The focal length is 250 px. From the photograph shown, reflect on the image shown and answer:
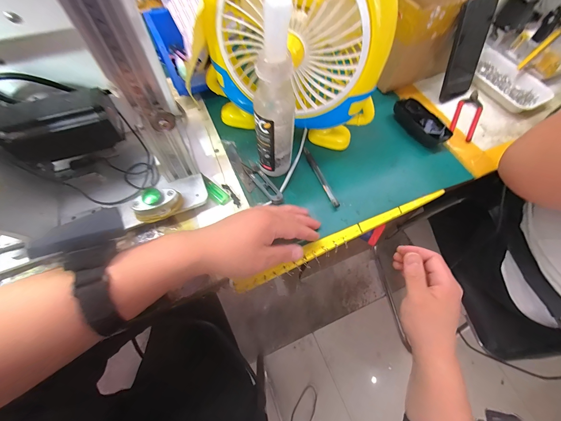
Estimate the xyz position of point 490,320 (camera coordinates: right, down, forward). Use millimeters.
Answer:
(504, 265, 602)

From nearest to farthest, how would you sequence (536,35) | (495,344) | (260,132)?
(260,132) → (536,35) → (495,344)

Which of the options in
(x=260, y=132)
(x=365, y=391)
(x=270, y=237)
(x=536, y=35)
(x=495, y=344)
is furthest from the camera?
(x=365, y=391)

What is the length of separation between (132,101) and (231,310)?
0.921 m

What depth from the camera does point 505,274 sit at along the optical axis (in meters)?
0.526

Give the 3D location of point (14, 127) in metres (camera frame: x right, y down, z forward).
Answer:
(-0.298, -0.093, 0.281)

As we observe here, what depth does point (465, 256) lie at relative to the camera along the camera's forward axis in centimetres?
61.1

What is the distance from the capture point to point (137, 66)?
0.229 meters

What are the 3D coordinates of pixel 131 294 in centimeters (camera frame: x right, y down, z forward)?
(-13.7, 7.7, 23.0)

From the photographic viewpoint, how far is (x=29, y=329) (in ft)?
0.671

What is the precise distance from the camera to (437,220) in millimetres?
711

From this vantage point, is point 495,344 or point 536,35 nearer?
point 536,35

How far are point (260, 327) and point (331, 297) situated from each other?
0.311 metres

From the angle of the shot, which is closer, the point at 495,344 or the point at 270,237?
the point at 270,237

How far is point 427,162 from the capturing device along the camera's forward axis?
42.8cm

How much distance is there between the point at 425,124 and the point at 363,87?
192 millimetres

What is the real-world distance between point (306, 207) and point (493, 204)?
1.402ft

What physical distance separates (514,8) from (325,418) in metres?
1.222

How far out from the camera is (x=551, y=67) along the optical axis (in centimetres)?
51.3

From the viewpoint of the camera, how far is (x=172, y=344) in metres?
0.506

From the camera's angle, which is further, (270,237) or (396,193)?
(396,193)

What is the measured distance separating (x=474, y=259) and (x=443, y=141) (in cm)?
33.3

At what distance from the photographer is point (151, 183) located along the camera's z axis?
14.54 inches
